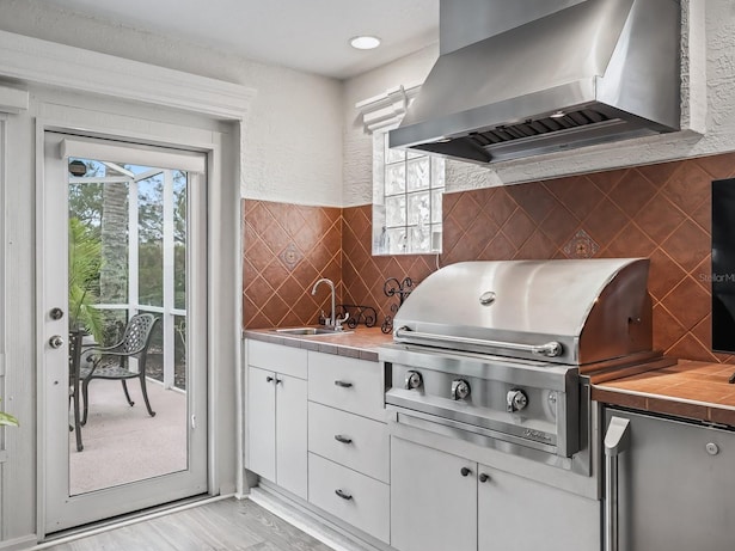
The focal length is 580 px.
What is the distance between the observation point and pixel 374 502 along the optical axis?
2408mm

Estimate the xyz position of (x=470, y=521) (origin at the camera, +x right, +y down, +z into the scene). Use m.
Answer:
(0.36, 0.85, 2.01)

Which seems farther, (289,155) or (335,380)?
(289,155)

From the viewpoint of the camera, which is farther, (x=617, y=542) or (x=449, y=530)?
(x=449, y=530)

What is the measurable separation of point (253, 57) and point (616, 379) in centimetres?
252

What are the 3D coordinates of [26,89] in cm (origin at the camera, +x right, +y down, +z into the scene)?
(-151, -83, 256)

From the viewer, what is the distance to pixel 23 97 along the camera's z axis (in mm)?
2481

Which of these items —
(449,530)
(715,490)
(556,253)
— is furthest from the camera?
(556,253)

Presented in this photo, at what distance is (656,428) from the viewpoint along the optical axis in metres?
1.54

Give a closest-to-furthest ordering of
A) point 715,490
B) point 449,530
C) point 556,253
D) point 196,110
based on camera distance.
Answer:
point 715,490 < point 449,530 < point 556,253 < point 196,110

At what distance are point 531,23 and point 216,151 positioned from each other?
5.84 feet

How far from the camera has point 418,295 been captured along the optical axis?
2.32 meters

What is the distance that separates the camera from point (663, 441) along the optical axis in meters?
1.53

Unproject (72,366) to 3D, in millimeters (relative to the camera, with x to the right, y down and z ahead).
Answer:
(-1414, 435, 2763)

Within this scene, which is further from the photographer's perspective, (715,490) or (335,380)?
(335,380)

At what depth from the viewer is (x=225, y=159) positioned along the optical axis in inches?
127

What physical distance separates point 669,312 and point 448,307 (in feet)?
2.59

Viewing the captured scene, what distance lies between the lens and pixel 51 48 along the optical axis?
2.54 meters

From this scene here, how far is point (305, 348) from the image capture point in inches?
108

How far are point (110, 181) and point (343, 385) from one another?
1.55 meters

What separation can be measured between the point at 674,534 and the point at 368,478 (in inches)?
48.5

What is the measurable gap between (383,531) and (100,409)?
1508mm

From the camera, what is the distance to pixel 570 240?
7.90ft
